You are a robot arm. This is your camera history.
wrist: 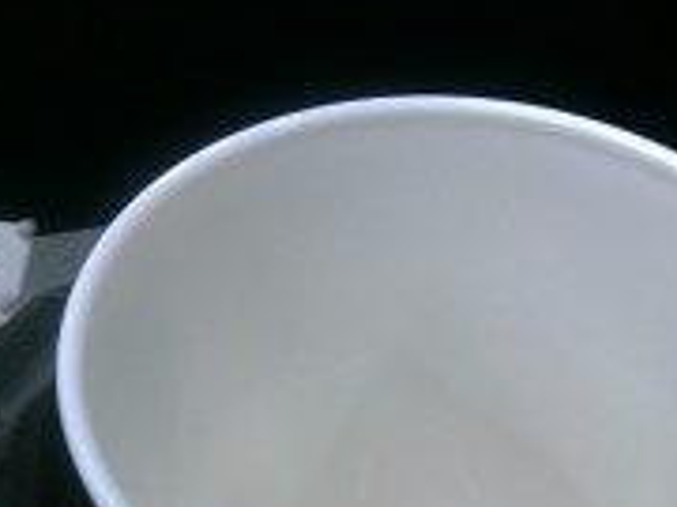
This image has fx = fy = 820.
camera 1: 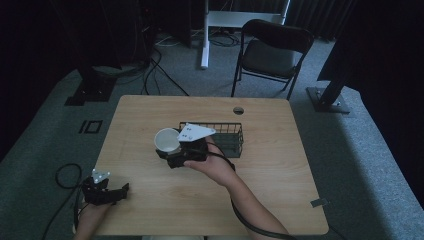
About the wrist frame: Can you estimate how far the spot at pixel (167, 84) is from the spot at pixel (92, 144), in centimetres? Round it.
About 8 centimeters.

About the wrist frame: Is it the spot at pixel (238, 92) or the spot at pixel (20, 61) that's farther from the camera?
The spot at pixel (238, 92).

